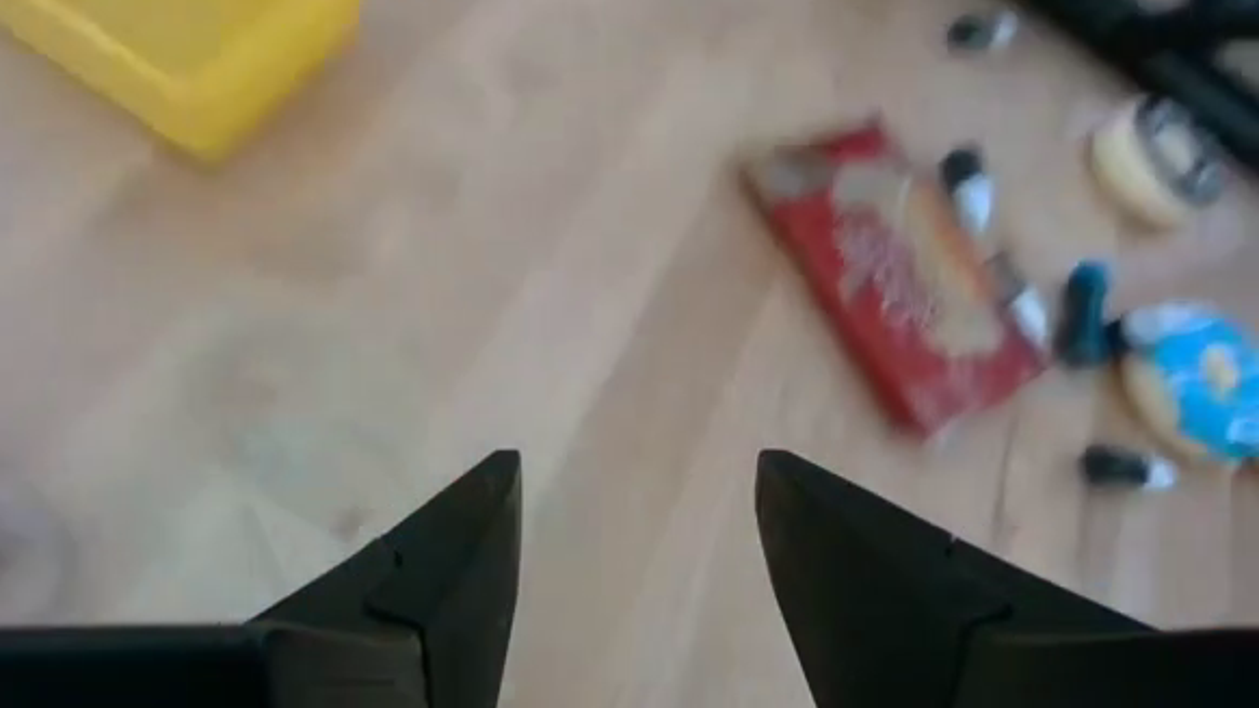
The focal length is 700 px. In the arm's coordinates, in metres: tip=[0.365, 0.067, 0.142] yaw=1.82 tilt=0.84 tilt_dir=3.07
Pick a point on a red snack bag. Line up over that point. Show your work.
Red snack bag: pixel (892, 280)
Spot straight below the gripper: (459, 582)
Error right in the picture: about 0.192 m
Error up in the picture: about 0.141 m
Picture right, in the arm's axes = (cos(yaw), sin(yaw)) = (cos(1.82), sin(1.82)) = (-0.247, 0.969)
Picture up, in the arm's axes = (-sin(yaw), cos(yaw)) = (-0.969, -0.247)
Move = error right * picture right + error up * picture up = 0.192 * (-0.247, 0.969) + 0.141 * (-0.969, -0.247) = (-0.184, 0.151) m
Goal = tip + move = (0.365, 0.067) + (-0.184, 0.151) = (0.181, 0.218) m
Length of the move = sqrt((-0.184)^2 + 0.151^2) = 0.238 m
Lined up before the move (within 0.02 m)? 0.238 >= 0.02, so no
